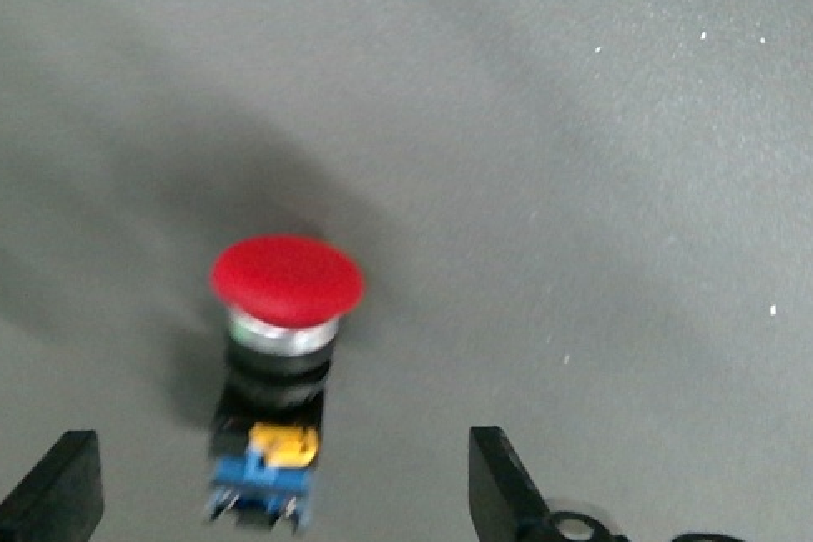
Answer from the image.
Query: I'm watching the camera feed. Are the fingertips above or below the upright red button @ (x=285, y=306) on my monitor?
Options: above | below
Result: below
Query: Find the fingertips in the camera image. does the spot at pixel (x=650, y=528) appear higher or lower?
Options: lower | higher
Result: lower
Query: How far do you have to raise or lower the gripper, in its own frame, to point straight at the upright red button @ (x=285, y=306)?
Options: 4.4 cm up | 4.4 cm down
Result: 4.4 cm up
